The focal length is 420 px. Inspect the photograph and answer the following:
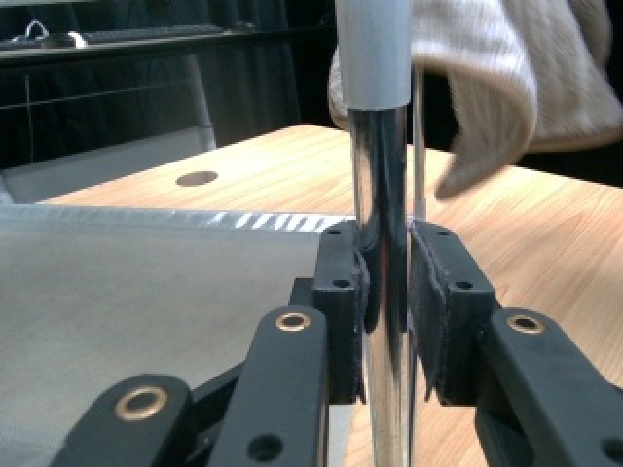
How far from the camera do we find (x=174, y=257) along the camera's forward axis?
0.361 m

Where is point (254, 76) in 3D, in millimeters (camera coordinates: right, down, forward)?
(-291, -809, 2201)

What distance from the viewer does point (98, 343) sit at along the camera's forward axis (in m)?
0.274

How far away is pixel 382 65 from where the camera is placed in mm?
78

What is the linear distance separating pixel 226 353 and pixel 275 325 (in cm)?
19.8

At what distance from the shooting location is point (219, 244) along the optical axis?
0.375 metres

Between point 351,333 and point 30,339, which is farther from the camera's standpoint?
point 30,339

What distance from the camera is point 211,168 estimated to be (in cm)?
55.4

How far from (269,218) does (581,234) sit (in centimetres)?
27.5

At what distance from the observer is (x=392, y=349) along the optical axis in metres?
0.098

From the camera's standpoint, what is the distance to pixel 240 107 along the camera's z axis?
2191mm

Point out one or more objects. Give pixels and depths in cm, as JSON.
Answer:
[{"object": "post", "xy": [380, 292], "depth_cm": 9.4}]

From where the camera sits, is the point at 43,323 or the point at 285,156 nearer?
the point at 43,323

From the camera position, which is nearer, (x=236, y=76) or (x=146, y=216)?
(x=146, y=216)

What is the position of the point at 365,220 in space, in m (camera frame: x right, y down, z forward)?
(0.012, -0.003, 0.091)

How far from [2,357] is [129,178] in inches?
12.34

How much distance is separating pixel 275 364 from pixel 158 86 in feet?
6.145

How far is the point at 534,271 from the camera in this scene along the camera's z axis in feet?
0.980
